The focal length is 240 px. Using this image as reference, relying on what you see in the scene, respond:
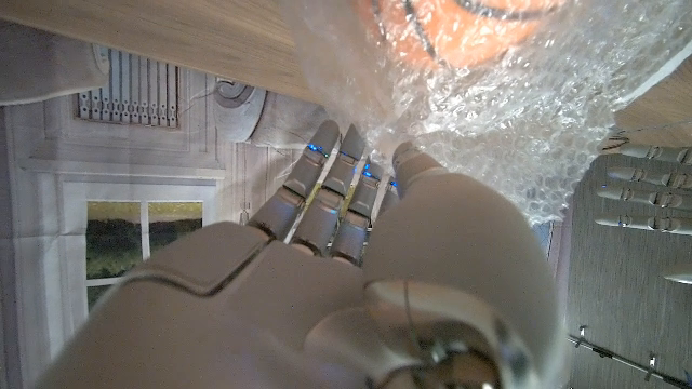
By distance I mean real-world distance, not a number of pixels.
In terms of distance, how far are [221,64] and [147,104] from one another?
148 millimetres

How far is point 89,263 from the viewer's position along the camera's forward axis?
39.3 centimetres

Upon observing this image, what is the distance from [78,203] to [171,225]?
5.00 inches

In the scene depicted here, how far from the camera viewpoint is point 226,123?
18.06 inches

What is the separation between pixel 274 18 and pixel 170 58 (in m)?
0.226

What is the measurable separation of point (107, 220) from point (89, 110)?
6.44 inches

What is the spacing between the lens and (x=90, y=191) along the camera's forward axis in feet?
1.272

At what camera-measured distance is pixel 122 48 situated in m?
0.362

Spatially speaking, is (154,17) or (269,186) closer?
(154,17)

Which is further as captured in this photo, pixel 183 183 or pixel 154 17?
pixel 183 183

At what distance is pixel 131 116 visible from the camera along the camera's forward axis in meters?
0.401

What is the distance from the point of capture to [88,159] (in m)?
0.384

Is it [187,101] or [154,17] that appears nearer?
[154,17]

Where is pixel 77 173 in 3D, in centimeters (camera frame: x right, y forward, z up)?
(-43.2, 38.0, 4.4)

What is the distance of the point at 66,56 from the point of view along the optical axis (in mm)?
360

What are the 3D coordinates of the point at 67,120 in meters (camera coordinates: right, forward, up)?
(-0.436, 0.371, 0.118)

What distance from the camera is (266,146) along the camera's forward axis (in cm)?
48.8

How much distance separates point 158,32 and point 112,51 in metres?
0.142

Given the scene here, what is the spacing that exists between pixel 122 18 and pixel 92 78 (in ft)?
0.489

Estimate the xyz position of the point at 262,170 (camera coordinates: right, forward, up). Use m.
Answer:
(-0.179, 0.488, 0.062)

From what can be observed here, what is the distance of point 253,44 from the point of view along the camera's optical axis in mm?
324
